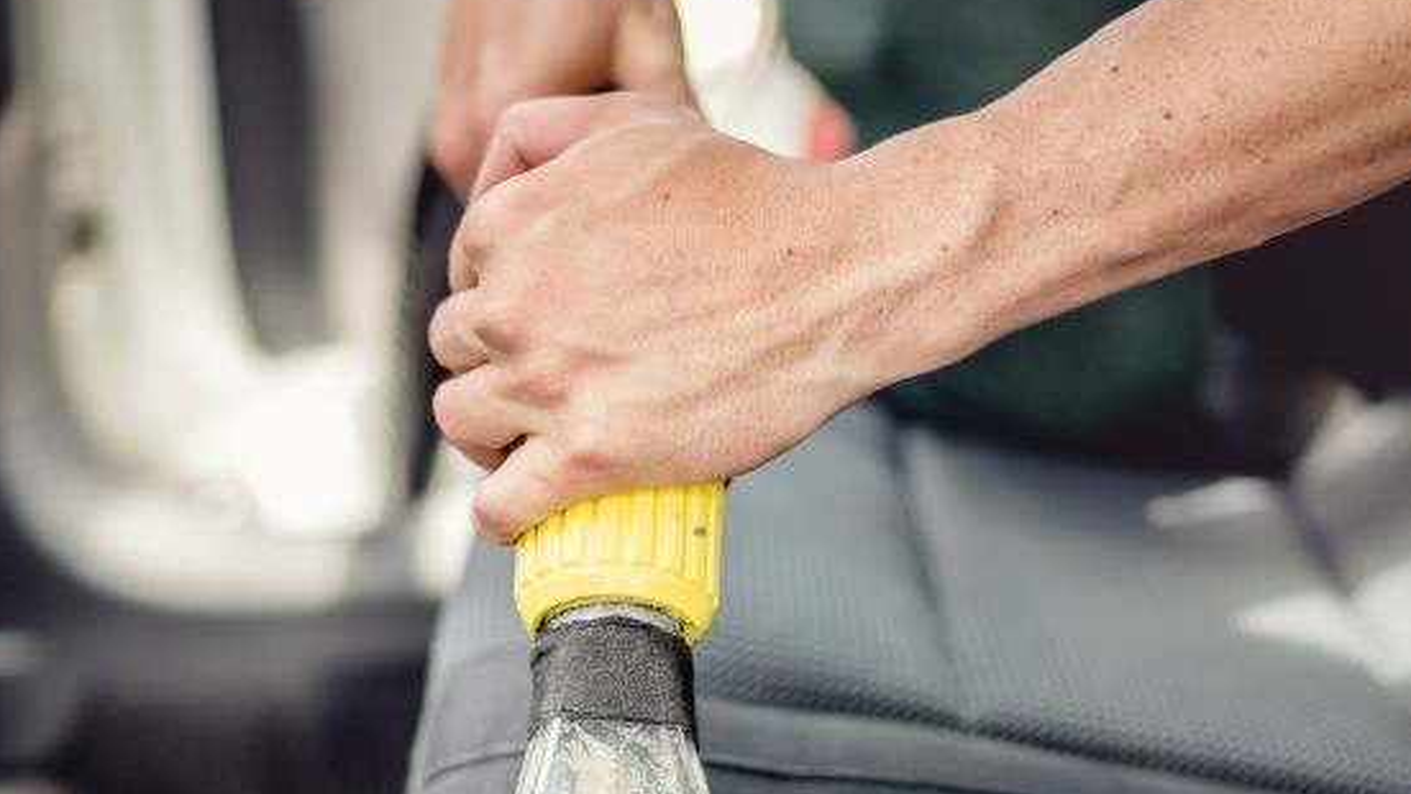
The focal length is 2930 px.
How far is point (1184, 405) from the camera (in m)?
1.080
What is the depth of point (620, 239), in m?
0.752
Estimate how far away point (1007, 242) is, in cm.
73.8
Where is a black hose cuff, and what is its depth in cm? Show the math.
Location: (613, 674)
Opposite edges: (533, 662), (690, 685)
Apparent span = sqrt((690 - 533)^2 + (685 - 662)^2) = 159 px
True span ≈ 3.9 cm
Depth = focal length * true span / apparent span = 2930 * 3.9 / 159 = 71.9 cm
